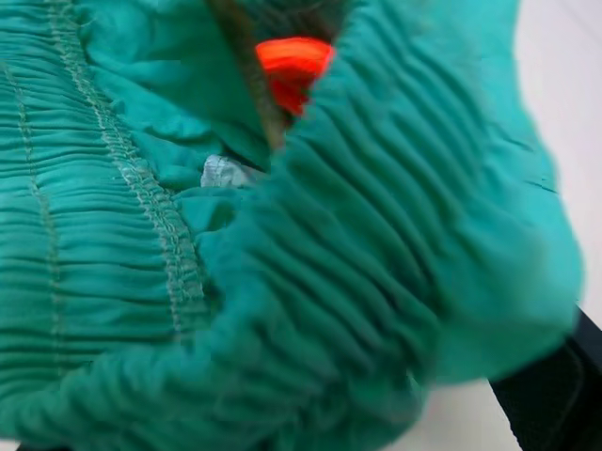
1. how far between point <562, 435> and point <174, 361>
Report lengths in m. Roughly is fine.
0.07 m.
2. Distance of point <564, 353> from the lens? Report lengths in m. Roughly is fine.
0.06 m.
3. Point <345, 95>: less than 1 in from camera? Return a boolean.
False
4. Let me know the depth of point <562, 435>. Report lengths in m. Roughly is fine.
0.06 m.
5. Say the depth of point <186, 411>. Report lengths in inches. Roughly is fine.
3 in.
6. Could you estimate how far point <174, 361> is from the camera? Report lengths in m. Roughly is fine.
0.07 m.
